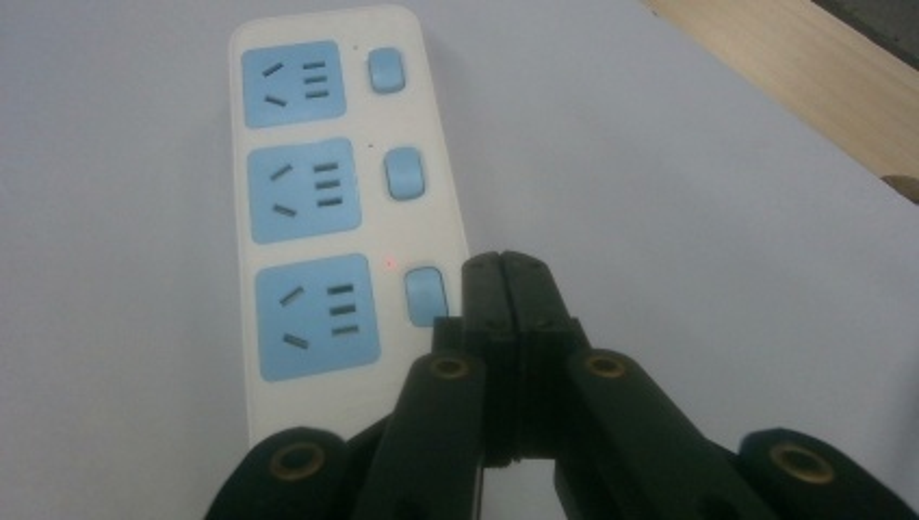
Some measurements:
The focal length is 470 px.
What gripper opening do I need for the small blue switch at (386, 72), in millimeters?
12 millimeters

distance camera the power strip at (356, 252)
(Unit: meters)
0.146 meters

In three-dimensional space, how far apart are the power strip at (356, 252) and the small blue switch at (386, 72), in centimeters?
6.7 centimeters

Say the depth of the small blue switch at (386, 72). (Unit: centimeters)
16.6 centimeters

